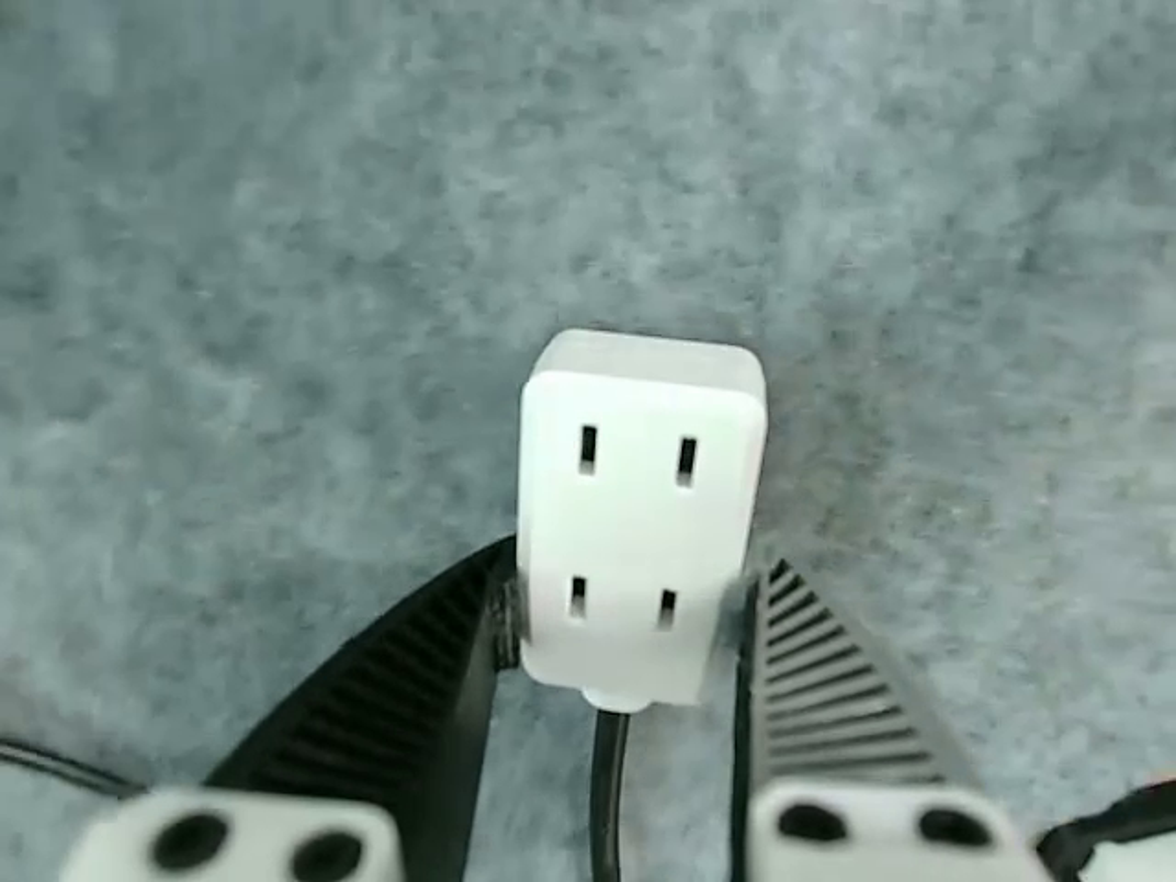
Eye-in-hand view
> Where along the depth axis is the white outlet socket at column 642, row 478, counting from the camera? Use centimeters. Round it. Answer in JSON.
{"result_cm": 10}
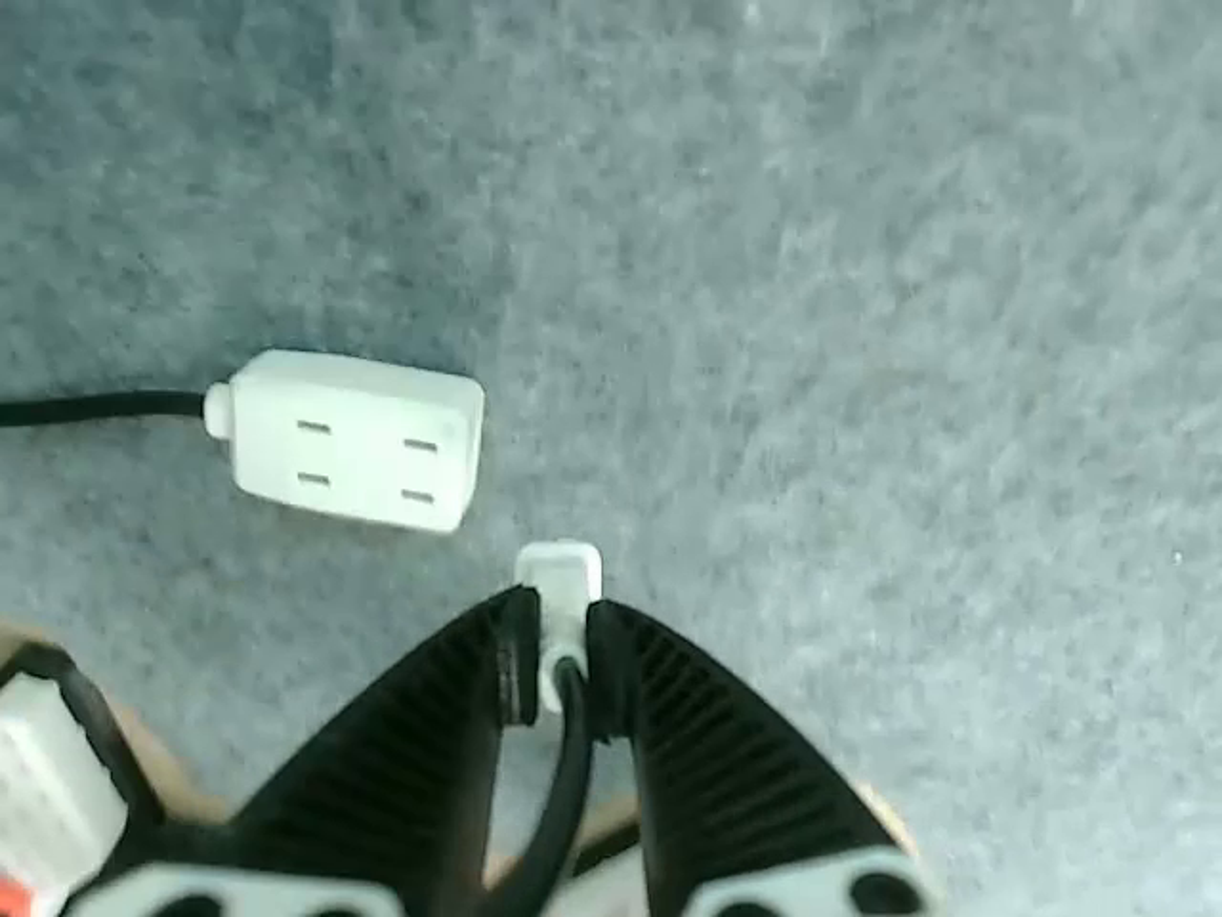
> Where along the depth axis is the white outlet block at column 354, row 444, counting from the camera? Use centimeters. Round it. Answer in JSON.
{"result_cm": 18}
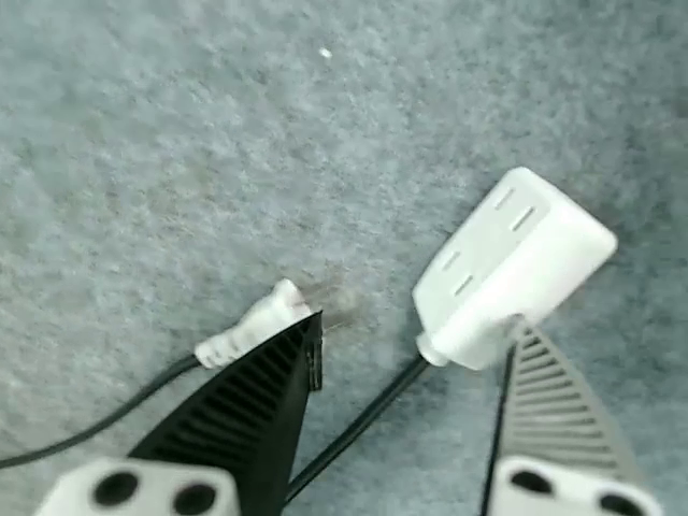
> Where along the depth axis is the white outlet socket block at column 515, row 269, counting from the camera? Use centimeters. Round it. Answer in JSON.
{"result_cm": 11}
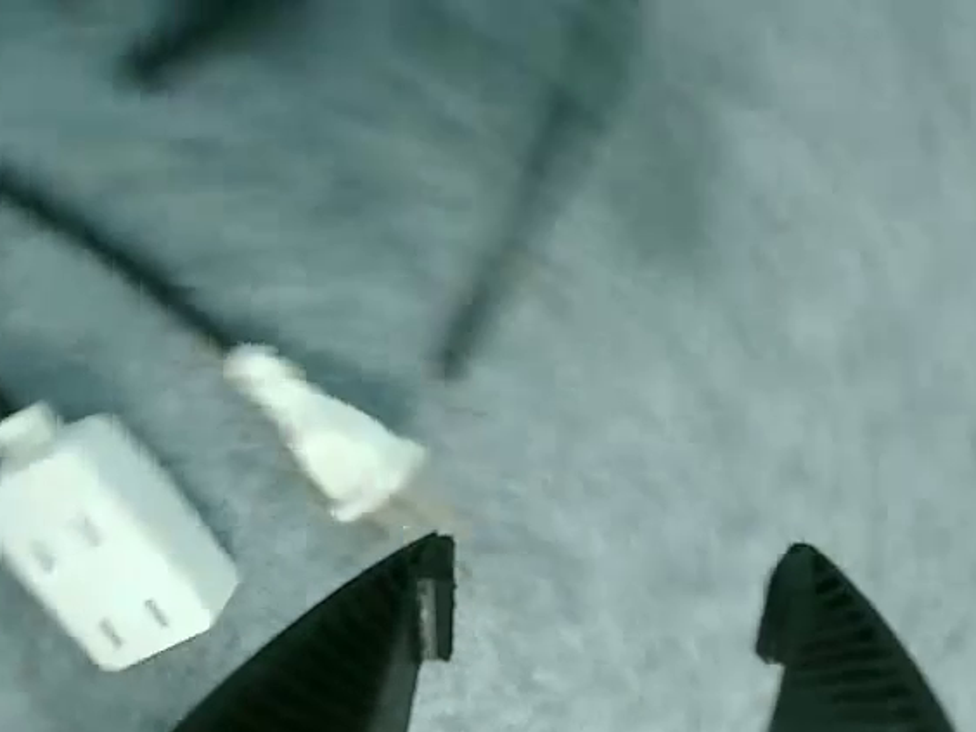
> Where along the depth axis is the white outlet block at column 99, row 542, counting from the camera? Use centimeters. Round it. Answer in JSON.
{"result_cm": 16}
